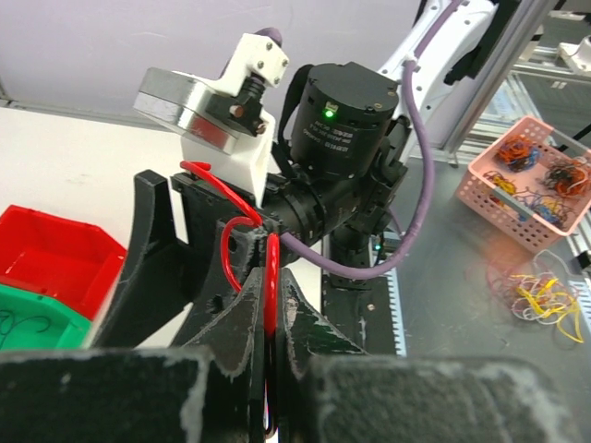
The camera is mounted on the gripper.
Depth estimate for pixel x=150, y=58, please. A rough figure will do.
Roughly 784mm

Depth estimate for pixel x=341, y=93, please. A rough figure will do.
Roughly 225mm

Depth estimate for pixel x=428, y=61, please. A rough figure will do.
Roughly 364mm

Depth estimate for pixel x=520, y=190, please. A rough figure will do.
Roughly 868mm

